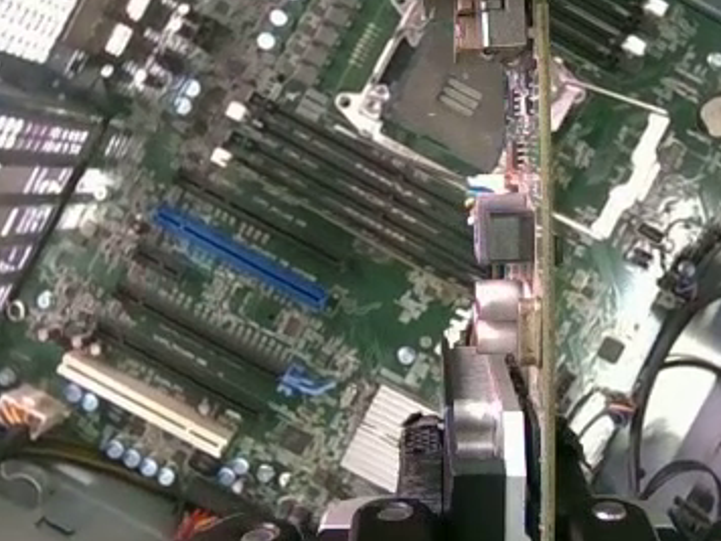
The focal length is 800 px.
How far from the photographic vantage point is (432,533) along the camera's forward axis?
10.4 cm

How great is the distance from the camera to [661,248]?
365mm

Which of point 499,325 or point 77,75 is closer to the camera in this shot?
point 499,325

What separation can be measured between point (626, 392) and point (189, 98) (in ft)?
0.823

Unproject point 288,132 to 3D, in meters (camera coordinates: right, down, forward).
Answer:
(-0.033, -0.065, 0.380)

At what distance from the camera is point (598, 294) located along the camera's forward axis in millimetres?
374

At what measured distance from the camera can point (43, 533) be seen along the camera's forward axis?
34.4 centimetres

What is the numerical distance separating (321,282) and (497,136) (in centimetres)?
10.9

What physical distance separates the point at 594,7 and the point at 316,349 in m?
0.209

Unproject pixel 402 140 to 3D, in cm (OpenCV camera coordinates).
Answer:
(2.0, -6.2, 37.6)

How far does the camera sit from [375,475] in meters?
0.385

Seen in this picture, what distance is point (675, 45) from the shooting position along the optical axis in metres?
0.358

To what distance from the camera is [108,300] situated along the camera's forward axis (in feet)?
1.310

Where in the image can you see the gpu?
(531,219)

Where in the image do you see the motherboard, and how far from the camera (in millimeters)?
(294,120), 377 millimeters

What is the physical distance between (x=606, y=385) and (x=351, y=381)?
0.401 ft

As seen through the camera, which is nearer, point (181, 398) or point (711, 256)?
point (711, 256)

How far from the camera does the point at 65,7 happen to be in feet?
1.129
